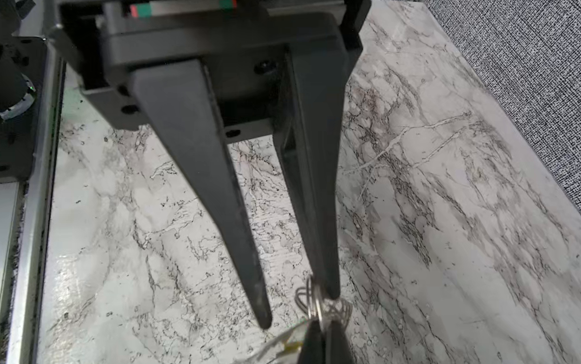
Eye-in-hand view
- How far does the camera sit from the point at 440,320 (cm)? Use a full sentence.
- The camera sees the point at 440,320 at a depth of 34.6cm.
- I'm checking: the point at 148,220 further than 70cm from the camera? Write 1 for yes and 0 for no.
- 0
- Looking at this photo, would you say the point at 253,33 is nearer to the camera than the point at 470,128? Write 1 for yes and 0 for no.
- 1
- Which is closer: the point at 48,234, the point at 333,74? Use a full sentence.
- In the comparison between the point at 48,234 and the point at 333,74, the closer to the camera is the point at 333,74.
